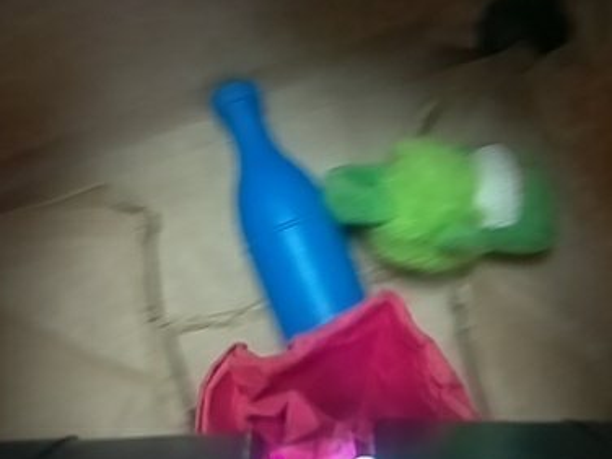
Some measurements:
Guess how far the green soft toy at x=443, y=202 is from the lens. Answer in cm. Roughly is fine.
17 cm
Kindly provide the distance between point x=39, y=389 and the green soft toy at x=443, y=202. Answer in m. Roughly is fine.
0.15 m
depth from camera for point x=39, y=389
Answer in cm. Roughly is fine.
18 cm
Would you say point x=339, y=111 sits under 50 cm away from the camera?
yes
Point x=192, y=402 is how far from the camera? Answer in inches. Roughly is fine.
7 in
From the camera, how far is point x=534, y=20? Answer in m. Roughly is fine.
0.18 m
